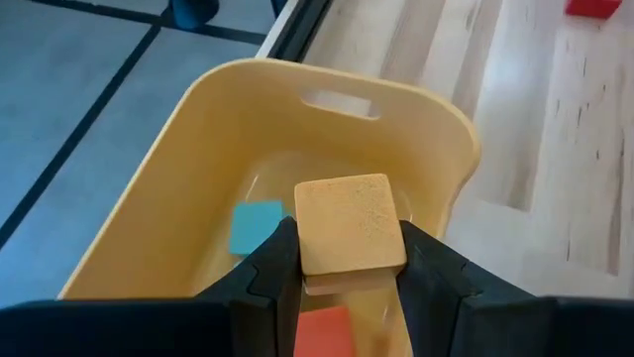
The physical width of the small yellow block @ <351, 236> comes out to 2.8 centimetres.
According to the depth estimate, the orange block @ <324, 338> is 14.6 centimetres from the camera.
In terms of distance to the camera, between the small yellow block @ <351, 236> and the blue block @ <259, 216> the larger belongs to the blue block.
